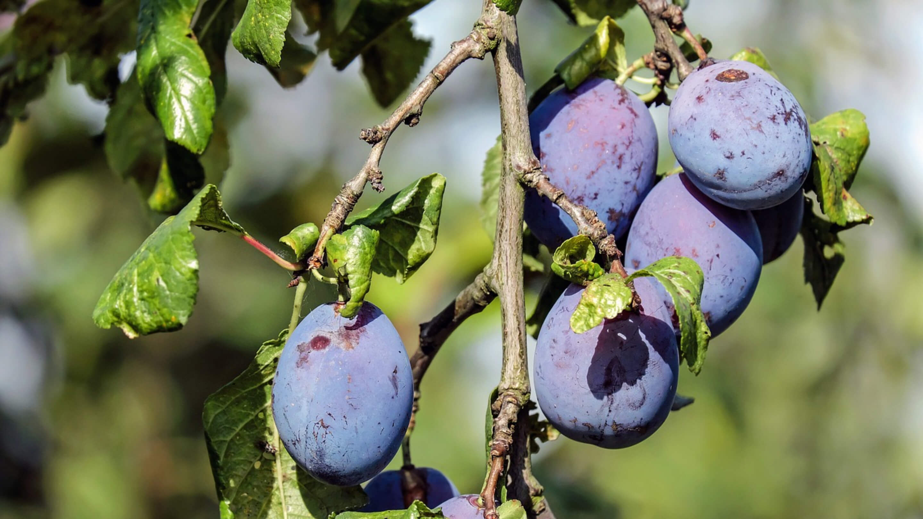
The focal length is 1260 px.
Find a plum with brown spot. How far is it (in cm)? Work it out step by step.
Position in the image: (342, 394)
Edge pixels: (337, 483), (339, 306)
Apparent size = sqrt((339 - 337)^2 + (483 - 306)^2) = 177 px
Actual size ≈ 4.8 cm
Depth = focal length * actual size / apparent size = 1260 * 4.8 / 177 = 34.2 cm
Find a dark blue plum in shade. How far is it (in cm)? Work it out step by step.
Position in the image: (608, 370)
Edge pixels: (566, 435), (656, 282)
Apparent size = sqrt((656 - 566)^2 + (435 - 282)^2) = 178 px
Actual size ≈ 4.9 cm
Depth = focal length * actual size / apparent size = 1260 * 4.9 / 178 = 34.7 cm
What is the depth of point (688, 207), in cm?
38.6
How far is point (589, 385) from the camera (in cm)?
34.7
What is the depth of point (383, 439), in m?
0.343
